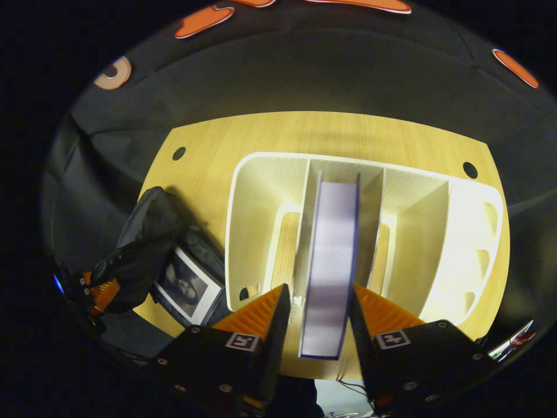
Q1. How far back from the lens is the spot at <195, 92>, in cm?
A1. approx. 35.4 centimeters

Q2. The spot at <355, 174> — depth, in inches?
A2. approx. 7.5 inches

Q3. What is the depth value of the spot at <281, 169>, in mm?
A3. approx. 222 millimeters

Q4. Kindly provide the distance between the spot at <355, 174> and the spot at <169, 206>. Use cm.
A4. approx. 40.1 centimeters

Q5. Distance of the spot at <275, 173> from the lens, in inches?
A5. approx. 9.3 inches

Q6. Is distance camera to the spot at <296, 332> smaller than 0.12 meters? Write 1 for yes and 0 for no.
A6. 0

